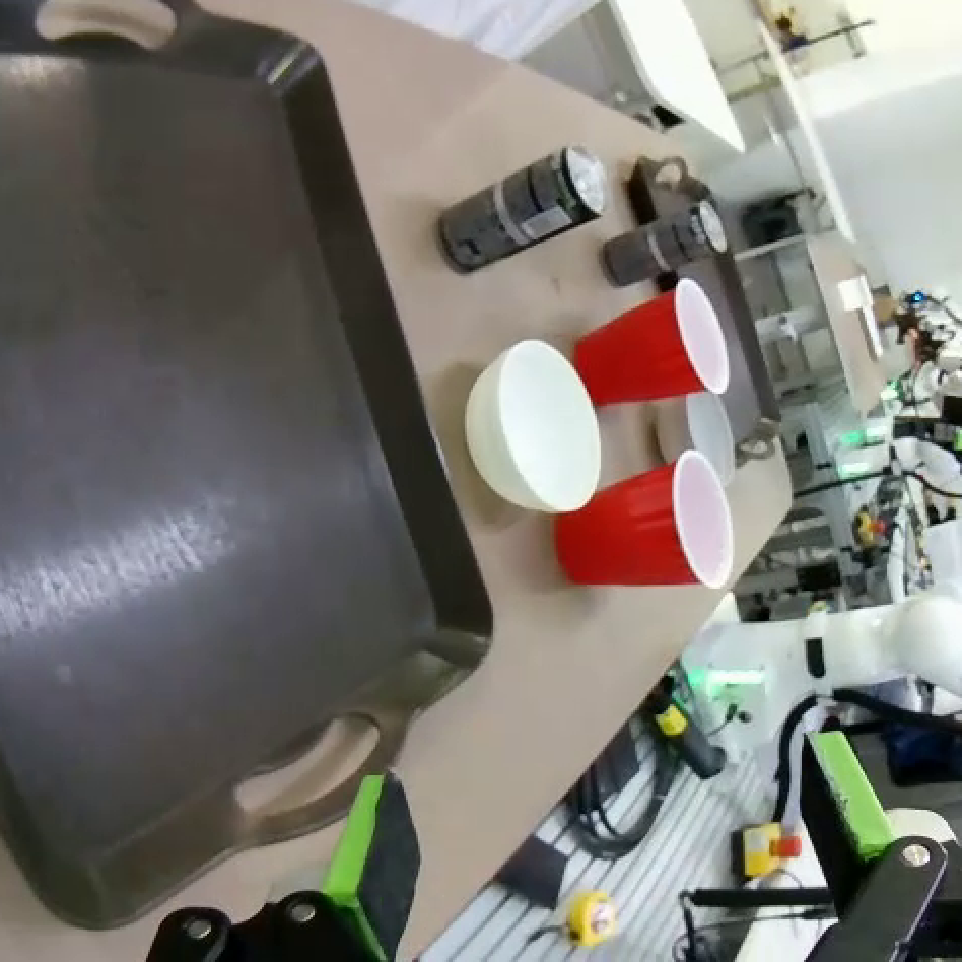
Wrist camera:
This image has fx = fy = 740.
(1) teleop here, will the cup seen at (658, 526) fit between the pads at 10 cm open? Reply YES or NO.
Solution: YES
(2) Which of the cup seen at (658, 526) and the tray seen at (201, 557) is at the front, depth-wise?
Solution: tray
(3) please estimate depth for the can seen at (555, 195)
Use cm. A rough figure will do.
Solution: 44
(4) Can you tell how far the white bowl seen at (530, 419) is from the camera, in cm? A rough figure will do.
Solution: 47
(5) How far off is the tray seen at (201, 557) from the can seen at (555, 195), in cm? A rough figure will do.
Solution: 30
